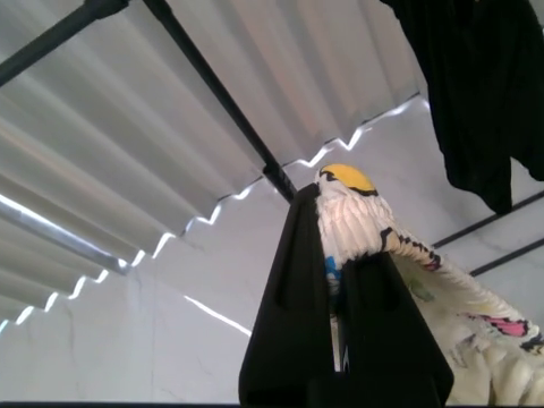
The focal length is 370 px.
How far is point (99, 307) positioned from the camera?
177.0 centimetres

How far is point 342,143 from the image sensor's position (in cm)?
164.3

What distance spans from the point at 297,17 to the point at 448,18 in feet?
2.358

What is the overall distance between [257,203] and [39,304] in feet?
4.105

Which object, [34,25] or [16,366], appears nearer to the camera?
[34,25]

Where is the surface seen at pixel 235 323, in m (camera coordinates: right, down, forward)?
(-0.141, 0.457, 1.414)

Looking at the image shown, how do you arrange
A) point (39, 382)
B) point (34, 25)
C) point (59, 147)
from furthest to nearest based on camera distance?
point (39, 382) > point (59, 147) > point (34, 25)

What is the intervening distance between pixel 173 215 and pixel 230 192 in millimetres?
283

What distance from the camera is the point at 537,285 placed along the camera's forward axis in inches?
39.97

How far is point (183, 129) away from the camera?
4.678ft

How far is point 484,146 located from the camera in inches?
29.71

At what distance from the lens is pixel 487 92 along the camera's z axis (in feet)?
2.092

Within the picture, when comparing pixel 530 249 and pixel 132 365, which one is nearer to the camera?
pixel 530 249

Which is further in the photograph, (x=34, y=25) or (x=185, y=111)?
(x=185, y=111)

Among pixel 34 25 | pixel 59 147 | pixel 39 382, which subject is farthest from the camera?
pixel 39 382

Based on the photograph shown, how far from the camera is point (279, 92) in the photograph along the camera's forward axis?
1.404m

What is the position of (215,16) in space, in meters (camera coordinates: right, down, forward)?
(-0.169, -0.566, 1.118)

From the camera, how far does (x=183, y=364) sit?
1.413 metres

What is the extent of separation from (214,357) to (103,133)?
35.63 inches

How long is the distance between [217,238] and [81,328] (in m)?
0.772

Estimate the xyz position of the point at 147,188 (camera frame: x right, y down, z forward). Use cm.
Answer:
(-52.2, -6.4, 157.7)

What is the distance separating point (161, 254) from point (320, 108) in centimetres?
99.7

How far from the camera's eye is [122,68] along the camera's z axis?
3.886ft
